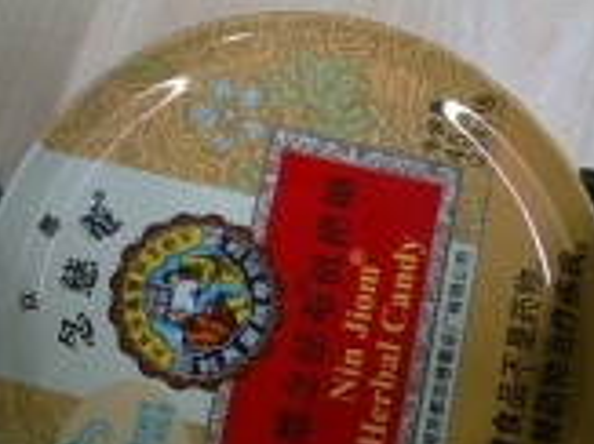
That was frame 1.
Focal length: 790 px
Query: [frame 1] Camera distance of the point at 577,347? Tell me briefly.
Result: Around 8.3 centimeters.
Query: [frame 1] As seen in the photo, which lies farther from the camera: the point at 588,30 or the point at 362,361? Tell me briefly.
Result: The point at 588,30 is the farther one.
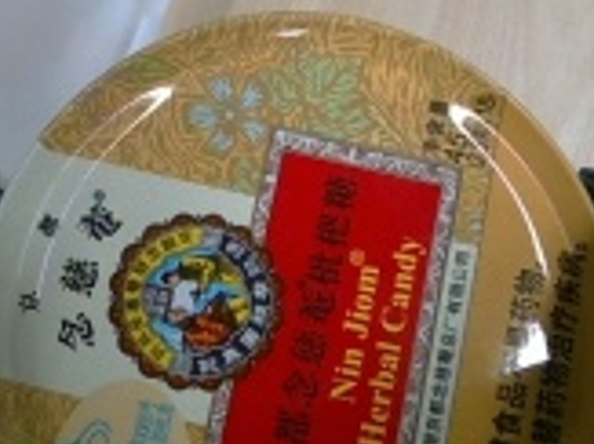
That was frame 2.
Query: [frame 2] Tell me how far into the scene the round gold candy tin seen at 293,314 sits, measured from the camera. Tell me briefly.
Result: About 8.0 centimeters.
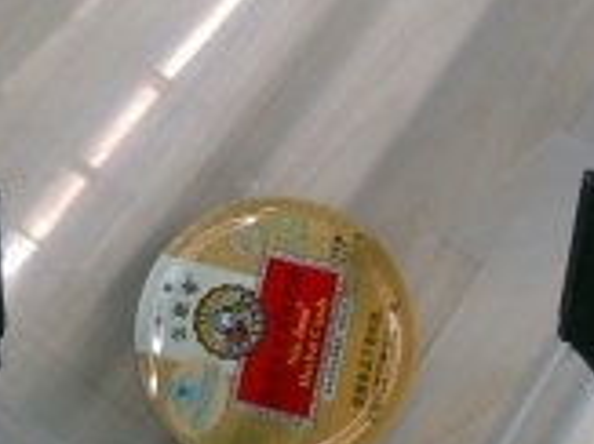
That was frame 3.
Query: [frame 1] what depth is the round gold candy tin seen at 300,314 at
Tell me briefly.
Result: It's about 8.0 centimeters away.
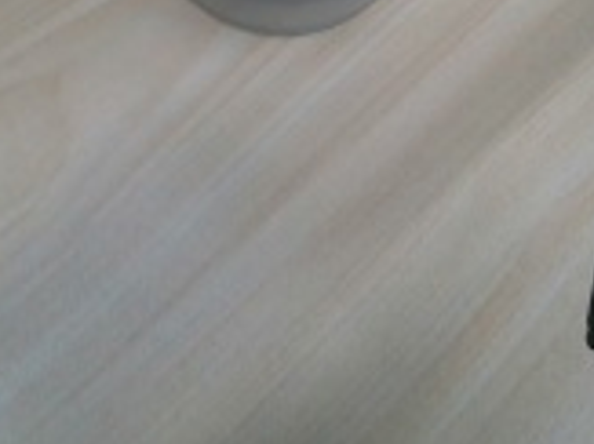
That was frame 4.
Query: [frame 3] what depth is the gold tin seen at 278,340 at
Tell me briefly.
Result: The depth is 19.9 centimeters.
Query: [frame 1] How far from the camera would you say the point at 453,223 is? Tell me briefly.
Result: The camera is 8.2 centimeters from the point at 453,223.
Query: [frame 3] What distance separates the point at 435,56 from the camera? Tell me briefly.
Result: The camera is 24.7 centimeters from the point at 435,56.
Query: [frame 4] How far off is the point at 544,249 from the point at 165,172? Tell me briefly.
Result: Roughly 8.4 centimeters.
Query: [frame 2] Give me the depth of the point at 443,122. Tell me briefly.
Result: I'd estimate 8.2 centimeters.
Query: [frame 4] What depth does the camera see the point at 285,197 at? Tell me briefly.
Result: It's roughly 17.7 centimeters from the lens.
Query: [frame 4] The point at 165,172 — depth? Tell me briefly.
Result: Maybe 17.9 centimeters.
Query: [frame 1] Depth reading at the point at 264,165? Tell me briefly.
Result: I'd estimate 8.0 centimeters.
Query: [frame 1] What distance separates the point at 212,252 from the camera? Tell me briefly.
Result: Somewhere near 7.9 centimeters.
